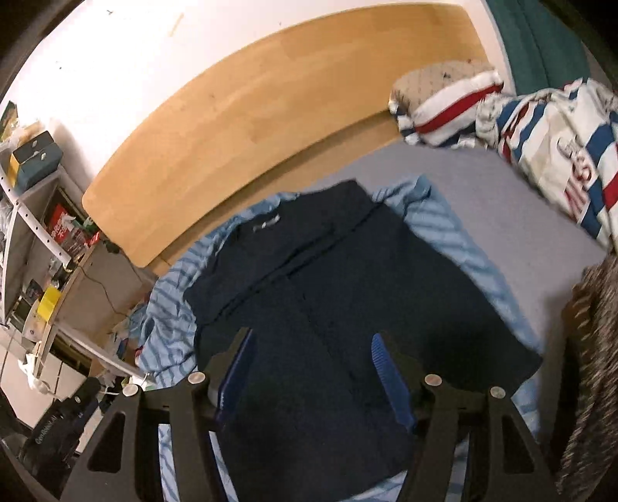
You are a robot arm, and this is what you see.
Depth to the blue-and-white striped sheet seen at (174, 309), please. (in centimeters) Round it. around 53 cm
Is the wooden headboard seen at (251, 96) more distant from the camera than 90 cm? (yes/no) no
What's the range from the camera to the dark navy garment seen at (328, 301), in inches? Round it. around 15 in
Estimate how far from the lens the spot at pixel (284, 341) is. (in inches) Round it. around 14 in
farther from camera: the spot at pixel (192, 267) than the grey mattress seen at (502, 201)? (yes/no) yes
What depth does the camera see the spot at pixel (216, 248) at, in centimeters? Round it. around 62 cm
